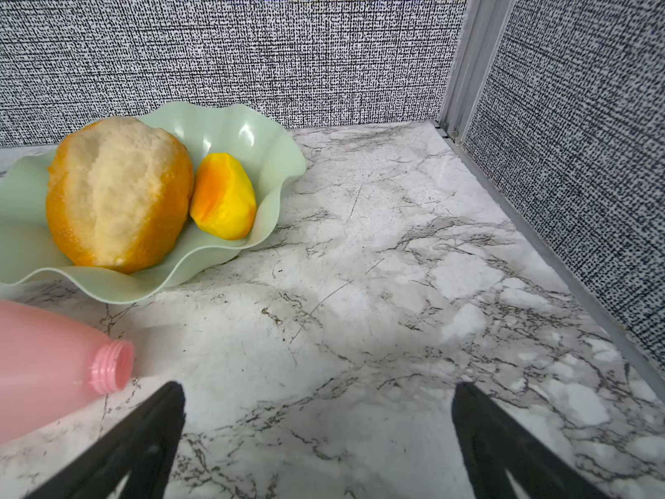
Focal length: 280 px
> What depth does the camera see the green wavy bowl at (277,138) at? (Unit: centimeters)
Somewhere near 25.6 cm.
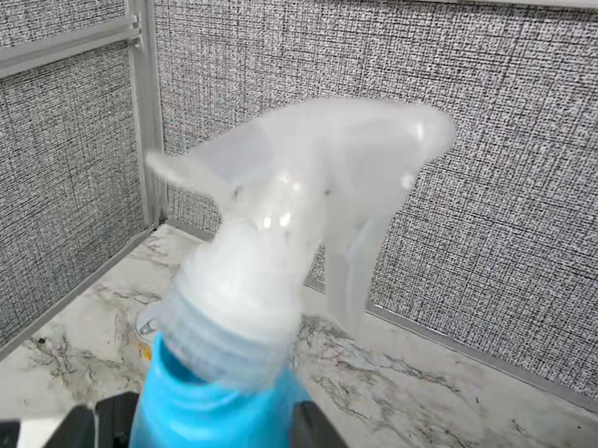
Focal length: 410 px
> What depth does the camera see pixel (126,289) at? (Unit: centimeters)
Somewhere near 70.7 cm.
